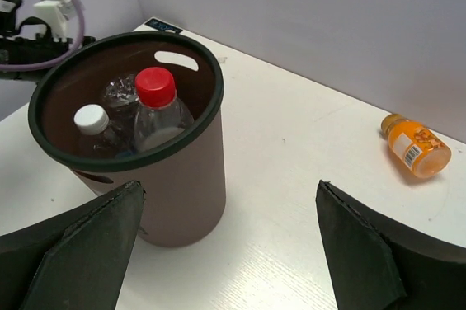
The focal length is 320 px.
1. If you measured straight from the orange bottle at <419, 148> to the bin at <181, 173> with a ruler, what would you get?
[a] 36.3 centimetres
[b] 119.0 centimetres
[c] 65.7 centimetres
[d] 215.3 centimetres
a
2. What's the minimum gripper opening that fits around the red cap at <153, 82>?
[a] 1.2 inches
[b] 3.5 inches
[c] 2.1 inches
a
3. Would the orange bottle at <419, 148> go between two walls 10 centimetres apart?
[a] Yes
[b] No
a
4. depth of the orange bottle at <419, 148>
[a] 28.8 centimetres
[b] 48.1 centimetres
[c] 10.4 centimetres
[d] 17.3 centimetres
b
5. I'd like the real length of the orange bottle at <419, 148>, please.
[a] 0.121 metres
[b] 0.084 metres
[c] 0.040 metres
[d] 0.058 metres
a
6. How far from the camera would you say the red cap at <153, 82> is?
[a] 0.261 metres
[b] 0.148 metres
a
